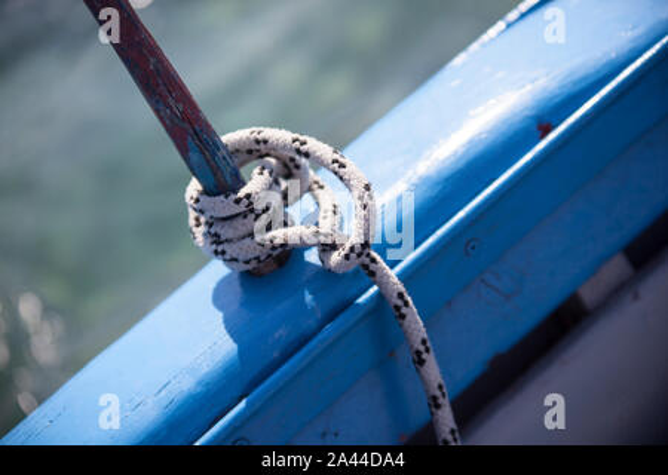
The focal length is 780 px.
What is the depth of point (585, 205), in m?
0.43
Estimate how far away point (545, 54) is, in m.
0.45
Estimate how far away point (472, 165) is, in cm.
41.5
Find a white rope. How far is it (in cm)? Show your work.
Location: (337, 253)
Endpoints: (224, 137), (459, 440)
Apparent span = √((459 - 224)² + (440 - 137)²) = 383 px
True span ≈ 19.0 cm
Depth = focal length · true span / apparent span = 780 · 19.0 / 383 = 38.7 cm
